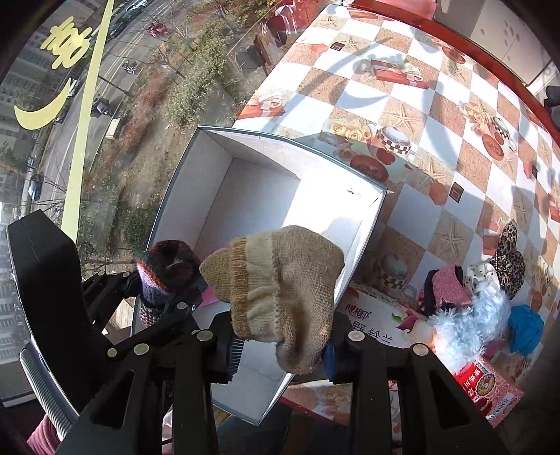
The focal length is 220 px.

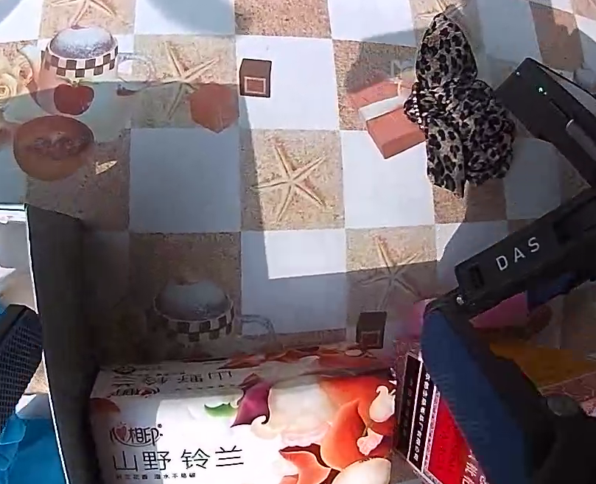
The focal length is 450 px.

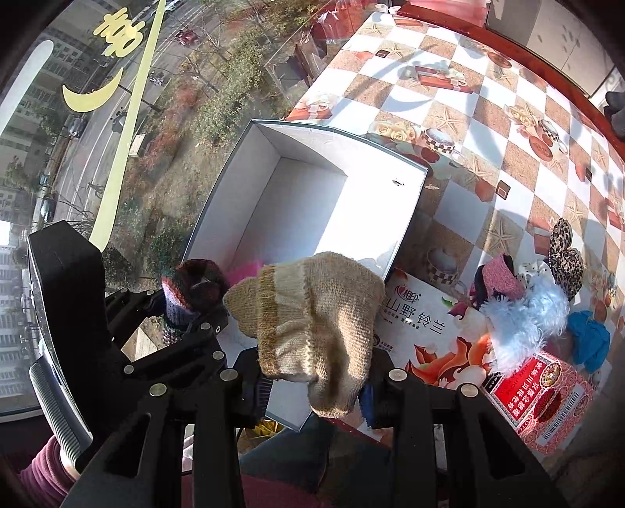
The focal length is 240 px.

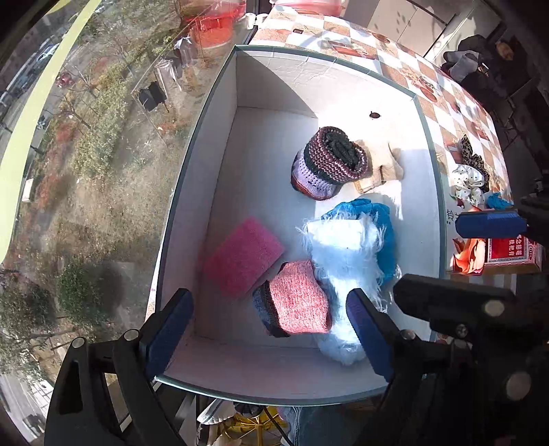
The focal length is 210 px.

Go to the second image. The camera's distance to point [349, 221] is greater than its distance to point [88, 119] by 1.6 inches.
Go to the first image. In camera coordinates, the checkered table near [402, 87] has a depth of 9.1 inches.
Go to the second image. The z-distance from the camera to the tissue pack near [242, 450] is 7.9 inches.
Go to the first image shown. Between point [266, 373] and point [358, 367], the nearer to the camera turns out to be point [358, 367].
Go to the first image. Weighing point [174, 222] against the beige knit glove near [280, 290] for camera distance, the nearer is the beige knit glove near [280, 290].
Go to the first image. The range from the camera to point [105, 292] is 4.8 inches.
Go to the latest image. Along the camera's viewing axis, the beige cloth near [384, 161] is 7.0 inches out.
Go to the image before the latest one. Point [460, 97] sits 10.0 inches from the camera.
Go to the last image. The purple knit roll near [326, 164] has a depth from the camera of 6.6 inches.
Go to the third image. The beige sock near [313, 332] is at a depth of 3.3 inches.
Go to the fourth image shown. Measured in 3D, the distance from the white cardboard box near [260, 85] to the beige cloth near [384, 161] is 6.2 inches.
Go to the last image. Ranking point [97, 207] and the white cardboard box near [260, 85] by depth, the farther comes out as point [97, 207].
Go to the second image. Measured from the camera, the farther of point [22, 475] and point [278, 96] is point [278, 96].
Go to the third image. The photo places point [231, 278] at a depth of 12.3 inches.
